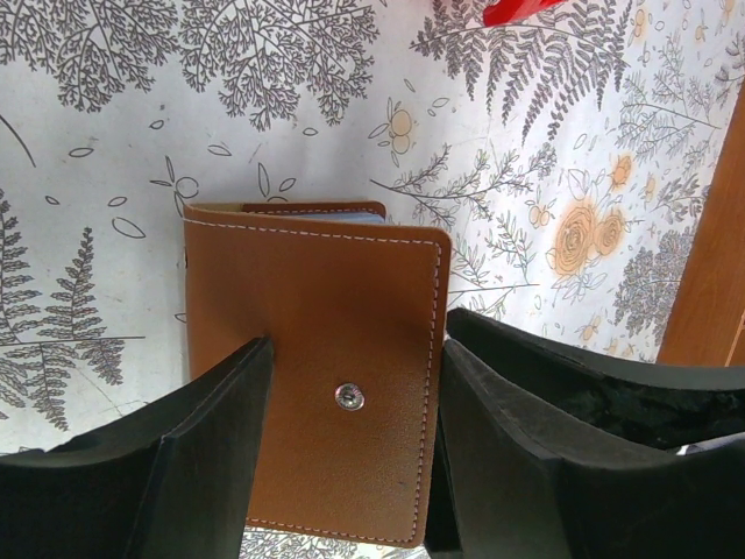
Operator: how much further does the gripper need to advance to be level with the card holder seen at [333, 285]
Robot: 0.6 cm.
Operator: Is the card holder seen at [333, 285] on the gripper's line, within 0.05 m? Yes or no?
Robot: Yes.
